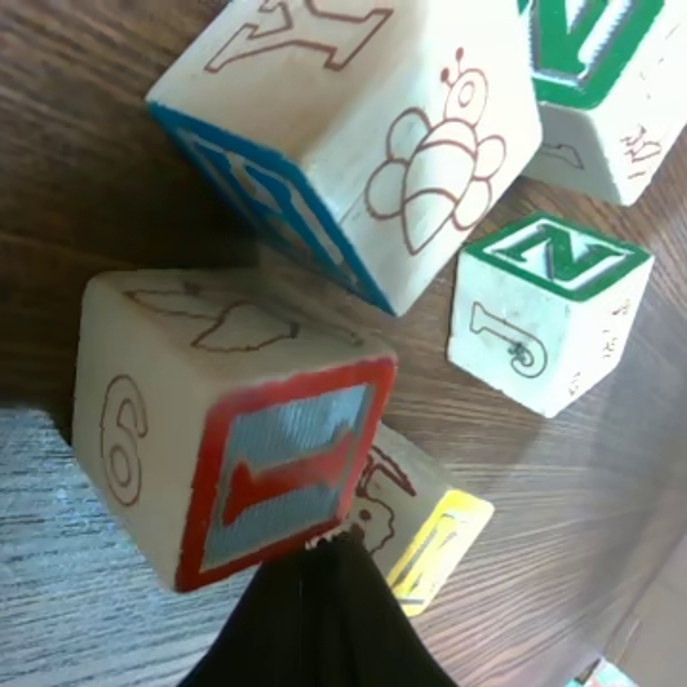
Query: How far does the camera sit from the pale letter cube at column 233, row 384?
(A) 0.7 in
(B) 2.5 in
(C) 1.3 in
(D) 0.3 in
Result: B
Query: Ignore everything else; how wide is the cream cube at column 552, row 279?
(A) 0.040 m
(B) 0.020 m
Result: A
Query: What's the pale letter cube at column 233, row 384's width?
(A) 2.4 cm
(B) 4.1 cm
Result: B
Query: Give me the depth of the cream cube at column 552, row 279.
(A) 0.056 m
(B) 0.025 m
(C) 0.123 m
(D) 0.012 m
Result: C
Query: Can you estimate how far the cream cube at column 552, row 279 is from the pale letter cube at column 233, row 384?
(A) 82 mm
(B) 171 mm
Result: A
